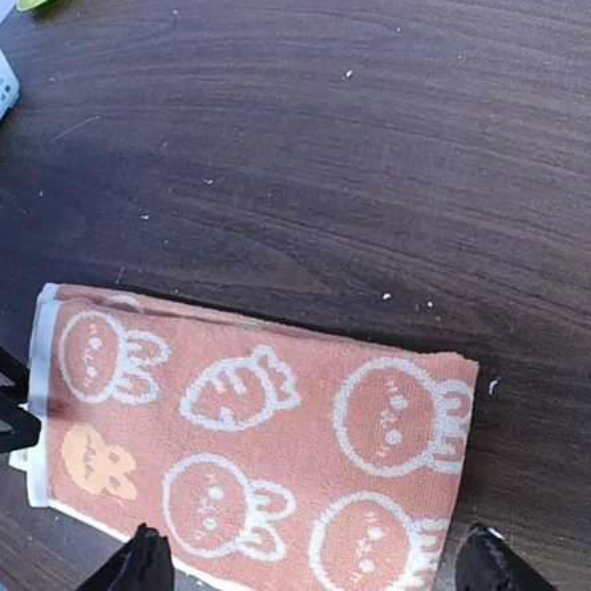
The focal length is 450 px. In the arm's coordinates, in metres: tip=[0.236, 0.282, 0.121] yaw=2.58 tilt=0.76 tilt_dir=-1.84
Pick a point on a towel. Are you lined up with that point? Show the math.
Towel: at (292, 454)
Where the gripper would land if it went straight down: (370, 505)
Gap right in the picture ≈ -0.034 m
Gap up in the picture ≈ 0.022 m
Picture right, in the arm's axes = (cos(yaw), sin(yaw)) = (cos(2.58), sin(2.58)) = (-0.846, 0.533)
Picture up, in the arm's axes = (-sin(yaw), cos(yaw)) = (-0.533, -0.846)
Move = gap right × picture right + gap up × picture up = -0.034 × (-0.846, 0.533) + 0.022 × (-0.533, -0.846) = (0.017, -0.037) m
Target = tip + move = (0.236, 0.282) + (0.017, -0.037) = (0.253, 0.245) m
Distance to move = √(0.017² + (-0.037)²) = 0.041 m
Lined up (within 0.02 m)? 0.041 ≥ 0.02, so no
